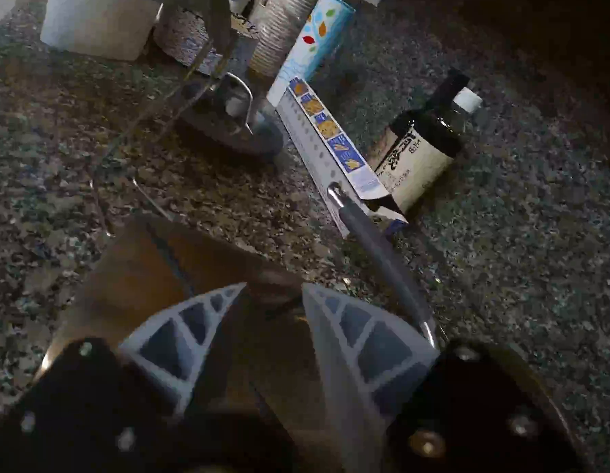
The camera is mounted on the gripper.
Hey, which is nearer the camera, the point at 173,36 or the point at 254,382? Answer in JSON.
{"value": "point at 254,382"}
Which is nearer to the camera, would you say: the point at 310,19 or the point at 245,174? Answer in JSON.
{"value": "point at 245,174"}
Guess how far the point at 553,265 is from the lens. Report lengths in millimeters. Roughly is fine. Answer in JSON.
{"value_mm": 379}
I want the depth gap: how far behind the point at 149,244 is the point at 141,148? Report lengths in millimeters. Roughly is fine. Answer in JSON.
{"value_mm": 86}
